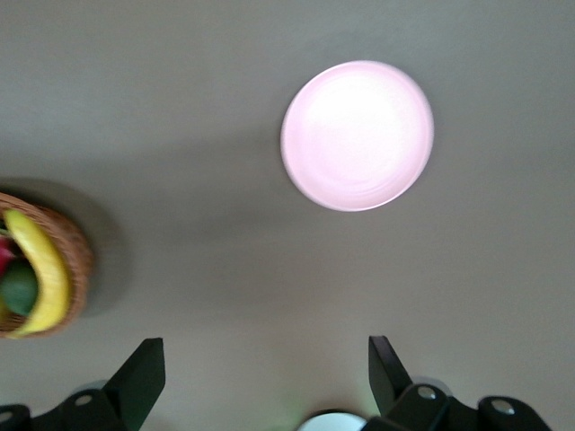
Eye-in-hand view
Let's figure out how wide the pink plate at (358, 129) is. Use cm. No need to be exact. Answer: My estimate is 20 cm.
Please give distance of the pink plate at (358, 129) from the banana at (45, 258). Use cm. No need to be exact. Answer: That's roughly 48 cm.
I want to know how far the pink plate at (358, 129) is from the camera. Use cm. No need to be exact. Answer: Approximately 48 cm.
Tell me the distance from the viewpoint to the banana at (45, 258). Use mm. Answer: That's 499 mm.
